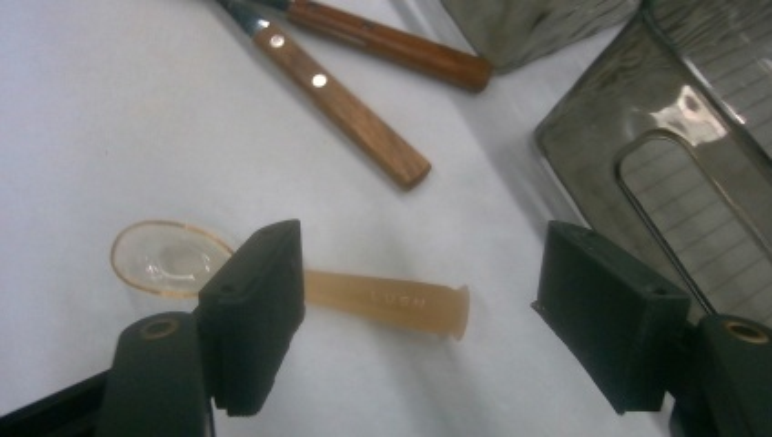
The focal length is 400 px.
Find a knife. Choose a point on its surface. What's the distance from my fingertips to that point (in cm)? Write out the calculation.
Where the fingertips would meet: at (416, 241), depth ≈ 11.2 cm
Knife: at (397, 159), depth ≈ 16.6 cm
Ahead = object depth - fingertip depth = 16.6 - 11.2 = 5.4 cm
Right of the fingertips ≈ -0.4 cm
Down from the fingertips ≈ -3.1 cm
Total distance = √(ahead² + right² + down²) = √(5.4² + (-0.4)² + (-3.1)²) = 6.2 cm
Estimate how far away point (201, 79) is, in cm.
18.0
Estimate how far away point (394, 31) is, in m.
0.185
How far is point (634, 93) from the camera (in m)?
0.126
